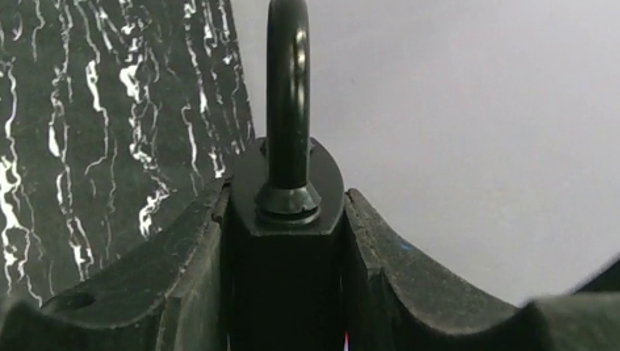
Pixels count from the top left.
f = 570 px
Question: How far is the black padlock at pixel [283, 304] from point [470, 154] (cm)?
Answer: 62.4

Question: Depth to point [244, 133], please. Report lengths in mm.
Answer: 786

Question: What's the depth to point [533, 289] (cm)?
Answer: 67.3

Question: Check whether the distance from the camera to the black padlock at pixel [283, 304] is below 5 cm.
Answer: no

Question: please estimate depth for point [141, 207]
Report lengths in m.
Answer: 0.578

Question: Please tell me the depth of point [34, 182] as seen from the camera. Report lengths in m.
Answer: 0.473

